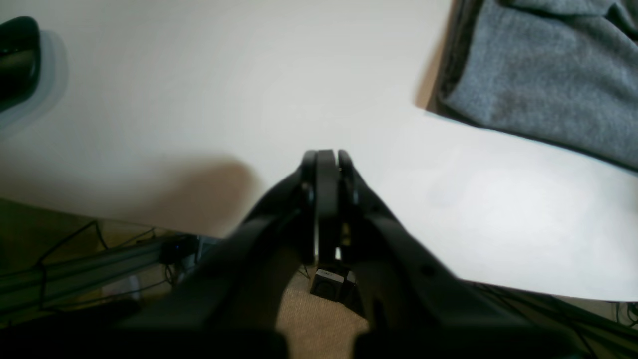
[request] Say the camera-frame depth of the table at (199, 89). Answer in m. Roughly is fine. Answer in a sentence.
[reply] The depth of the table at (199, 89) is 0.18 meters.
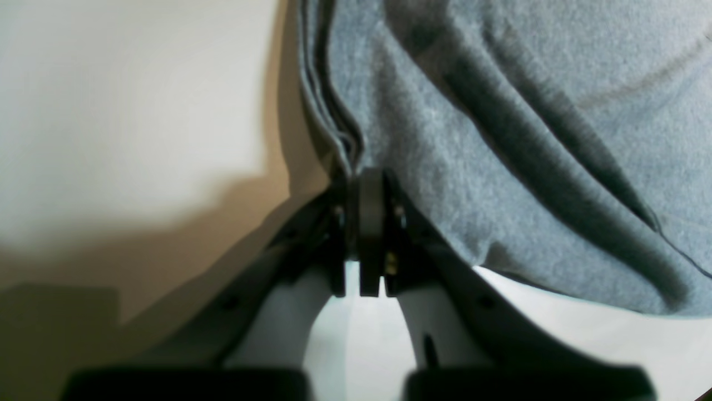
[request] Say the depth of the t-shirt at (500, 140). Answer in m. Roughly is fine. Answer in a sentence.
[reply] The depth of the t-shirt at (500, 140) is 0.15 meters.
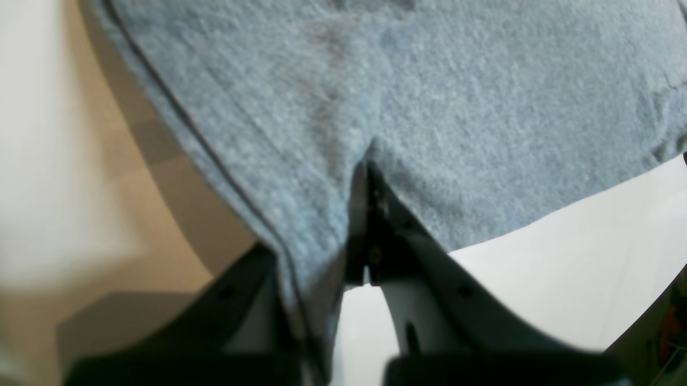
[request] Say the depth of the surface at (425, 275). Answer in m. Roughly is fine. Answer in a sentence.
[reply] The depth of the surface at (425, 275) is 0.07 meters.
